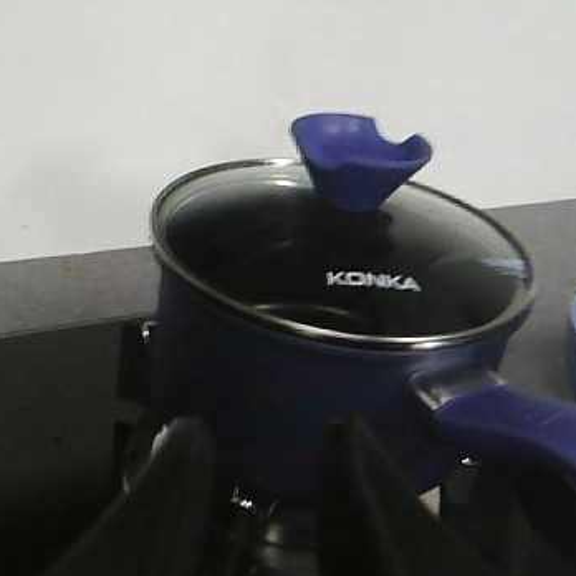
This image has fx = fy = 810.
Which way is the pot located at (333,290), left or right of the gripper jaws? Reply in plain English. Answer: For alignment with the pot located at (333,290), the direction of travel is right.
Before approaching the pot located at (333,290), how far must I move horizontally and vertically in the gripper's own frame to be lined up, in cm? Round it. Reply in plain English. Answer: The in-plane displacement from the gripper axis to the pot located at (333,290) amounts to 3 cm to the right and 5 cm down.
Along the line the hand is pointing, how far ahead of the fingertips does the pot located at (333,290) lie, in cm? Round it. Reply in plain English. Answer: For the fingertips to be even with the pot located at (333,290), the arm must advance 18 cm.
